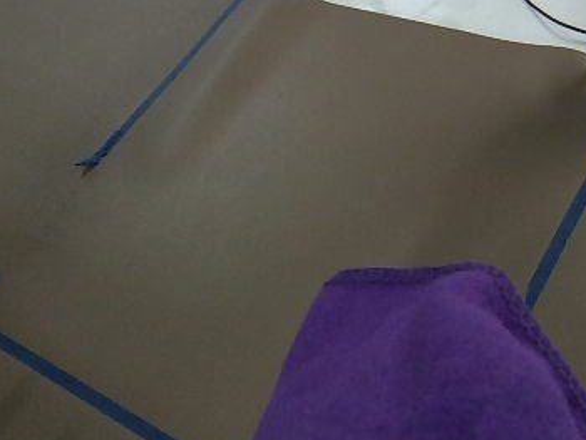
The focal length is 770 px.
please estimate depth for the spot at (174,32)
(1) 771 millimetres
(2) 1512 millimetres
1

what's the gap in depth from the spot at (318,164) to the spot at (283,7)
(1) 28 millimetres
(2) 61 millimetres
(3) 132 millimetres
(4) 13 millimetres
3

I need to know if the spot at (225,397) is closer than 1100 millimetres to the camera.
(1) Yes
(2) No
1

